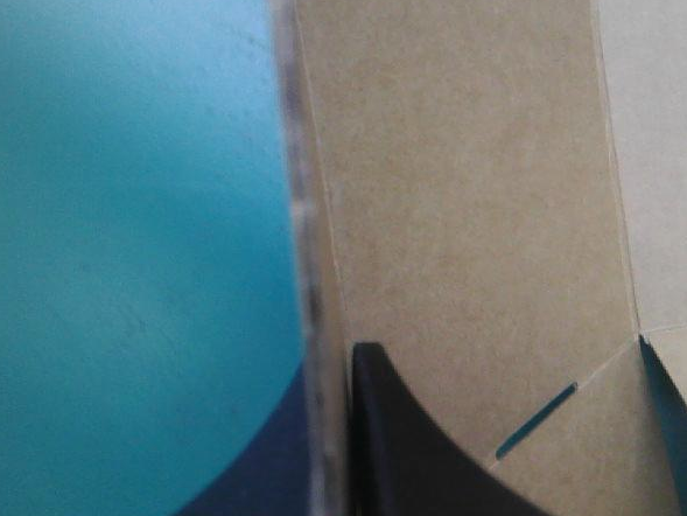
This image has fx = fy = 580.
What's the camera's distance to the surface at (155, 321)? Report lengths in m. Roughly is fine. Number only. 0.36
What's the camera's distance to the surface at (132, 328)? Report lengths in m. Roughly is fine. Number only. 0.36
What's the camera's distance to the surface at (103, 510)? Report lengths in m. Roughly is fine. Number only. 0.37
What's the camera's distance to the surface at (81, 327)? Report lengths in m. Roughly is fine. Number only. 0.37
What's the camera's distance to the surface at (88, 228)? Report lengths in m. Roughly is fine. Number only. 0.37
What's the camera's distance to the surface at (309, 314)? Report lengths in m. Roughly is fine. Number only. 0.33
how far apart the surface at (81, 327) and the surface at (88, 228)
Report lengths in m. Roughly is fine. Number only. 0.06
